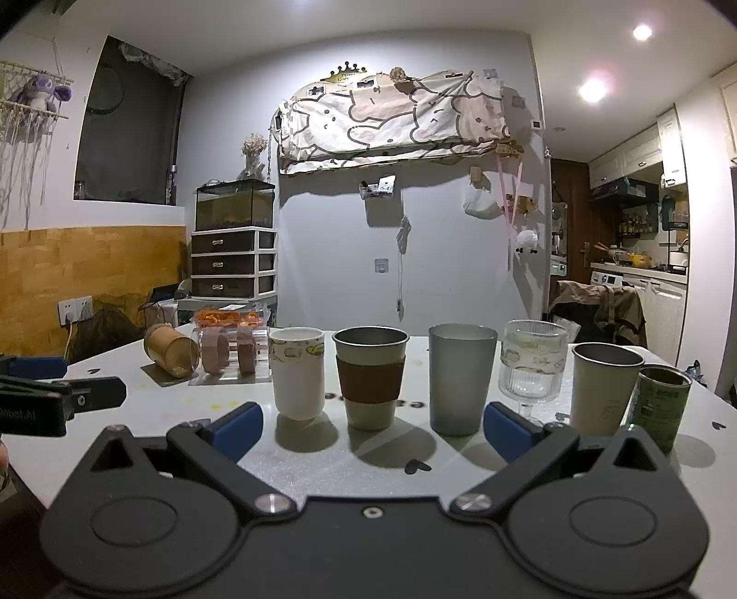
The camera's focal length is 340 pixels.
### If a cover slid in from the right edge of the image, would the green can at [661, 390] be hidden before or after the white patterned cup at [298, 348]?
before

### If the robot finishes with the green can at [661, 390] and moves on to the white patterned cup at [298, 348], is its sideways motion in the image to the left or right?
left

